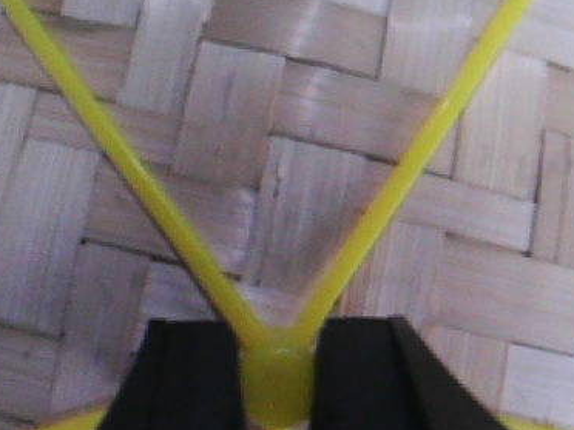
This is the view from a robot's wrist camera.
Please report the distance between the lens and the spot at [209, 137].
(A) 3.6 centimeters (B) 7.1 centimeters (C) 27.2 centimeters (D) 13.9 centimeters
Answer: D
How far is the spot at [145, 105] from the spot at [553, 329]?
(A) 8.5 centimeters (B) 20.8 centimeters (C) 13.3 centimeters
Answer: A
camera to the spot at [224, 70] distance pls
(A) 7.8 centimeters (B) 14.2 centimeters
Answer: B
What's the distance to the spot at [324, 133] from the camera position?
(A) 6.7 centimeters (B) 3.2 centimeters (C) 14.1 centimeters (D) 29.5 centimeters
Answer: C
